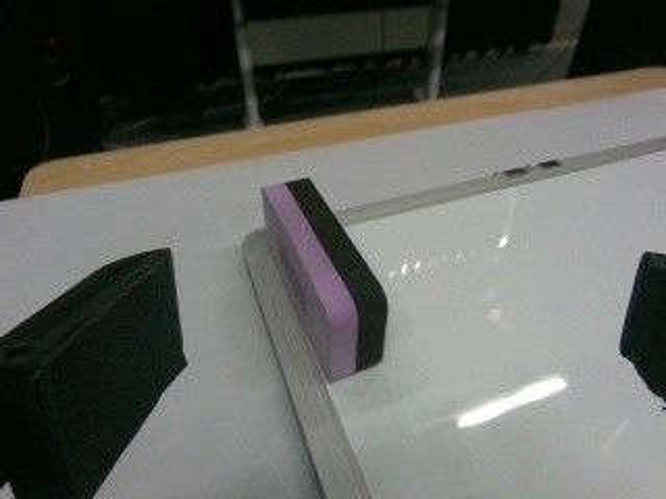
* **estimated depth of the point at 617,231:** 11.7 inches.
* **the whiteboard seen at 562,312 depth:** 9.7 inches.
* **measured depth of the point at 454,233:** 11.8 inches.
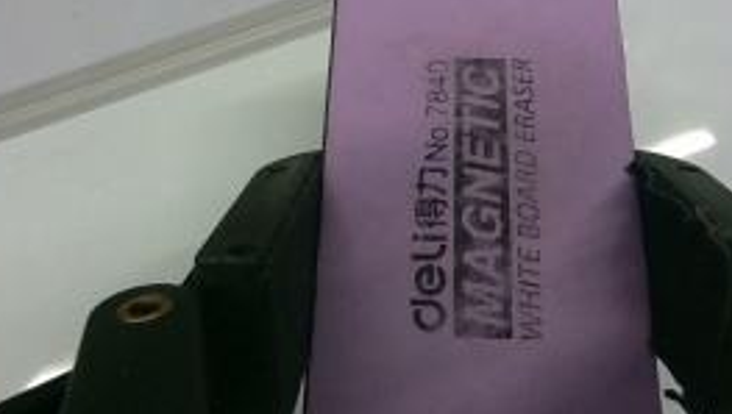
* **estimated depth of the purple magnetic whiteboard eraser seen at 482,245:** 3.3 inches.
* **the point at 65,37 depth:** 9.0 inches.
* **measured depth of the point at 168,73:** 8.0 inches.
